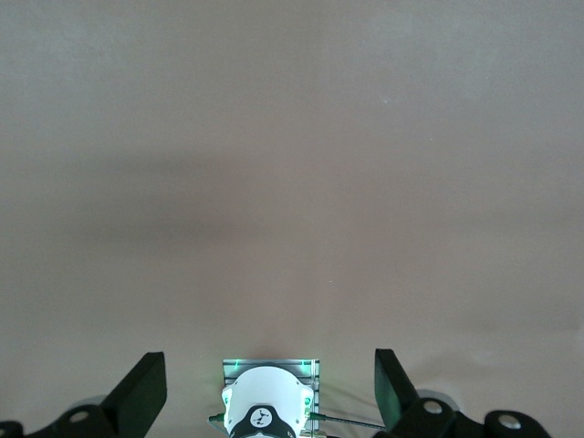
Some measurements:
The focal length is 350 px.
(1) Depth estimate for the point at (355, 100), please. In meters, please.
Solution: 0.531
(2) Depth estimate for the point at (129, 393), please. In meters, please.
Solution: 0.118
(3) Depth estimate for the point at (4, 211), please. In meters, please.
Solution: 0.596
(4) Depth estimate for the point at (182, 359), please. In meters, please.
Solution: 0.713
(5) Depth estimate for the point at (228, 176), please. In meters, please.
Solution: 0.574
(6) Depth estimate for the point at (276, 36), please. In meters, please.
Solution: 0.498
